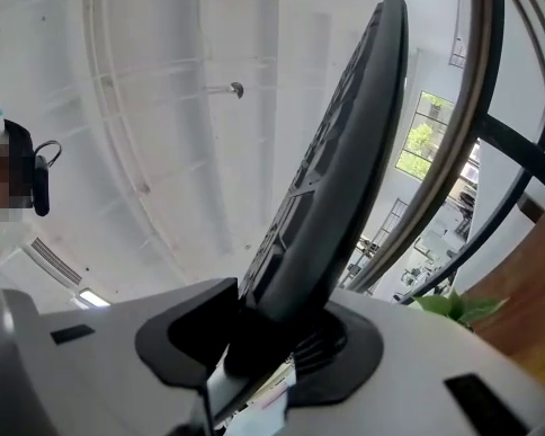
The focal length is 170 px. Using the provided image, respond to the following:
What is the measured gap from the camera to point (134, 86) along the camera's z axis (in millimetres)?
1185

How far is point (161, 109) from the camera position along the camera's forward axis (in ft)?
5.13

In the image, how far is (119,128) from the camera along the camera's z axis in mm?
1349

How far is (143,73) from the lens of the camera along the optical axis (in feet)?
3.82
